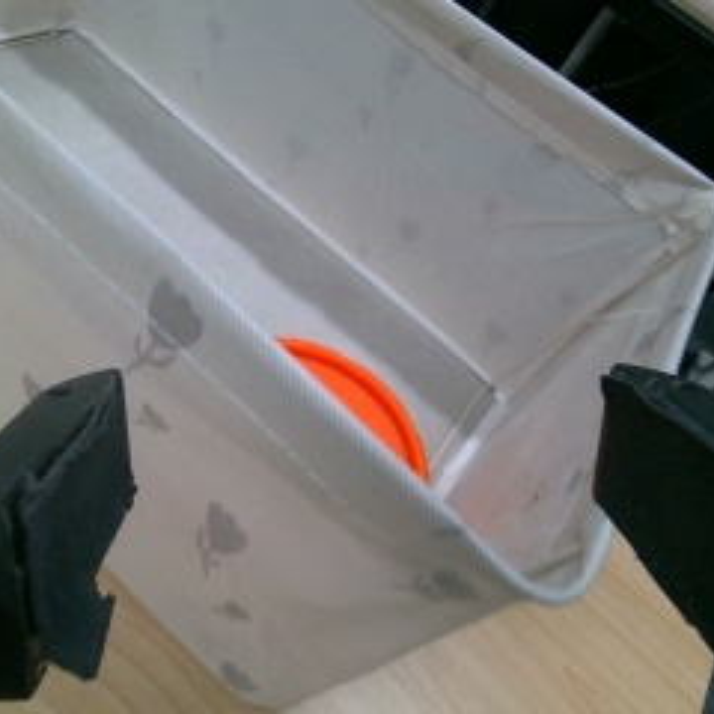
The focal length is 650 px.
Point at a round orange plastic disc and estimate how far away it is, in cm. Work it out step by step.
Pixel: (340, 373)
Edges: (307, 339), (424, 452)
Apparent span = √((424 - 307)² + (452 - 339)²) = 163 px
Actual span ≈ 10.3 cm
Depth = focal length × actual span / apparent span = 650 × 10.3 / 163 = 41.1 cm
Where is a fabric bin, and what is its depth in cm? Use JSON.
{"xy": [171, 171], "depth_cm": 46.6}
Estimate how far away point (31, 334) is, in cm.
22.0
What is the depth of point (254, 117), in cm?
47.2
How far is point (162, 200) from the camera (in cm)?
44.7
